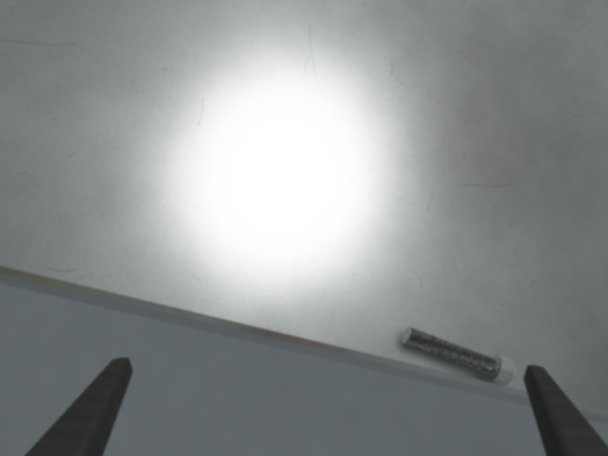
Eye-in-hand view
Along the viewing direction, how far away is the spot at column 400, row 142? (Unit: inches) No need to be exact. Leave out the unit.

8

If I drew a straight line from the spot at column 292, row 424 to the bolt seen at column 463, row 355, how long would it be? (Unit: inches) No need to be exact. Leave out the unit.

36

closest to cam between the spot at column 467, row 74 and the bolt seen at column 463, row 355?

bolt seen at column 463, row 355

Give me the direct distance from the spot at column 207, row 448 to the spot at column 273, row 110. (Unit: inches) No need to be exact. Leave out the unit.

36

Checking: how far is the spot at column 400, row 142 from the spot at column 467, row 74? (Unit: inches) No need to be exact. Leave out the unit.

2

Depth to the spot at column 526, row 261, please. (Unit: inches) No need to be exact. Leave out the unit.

8

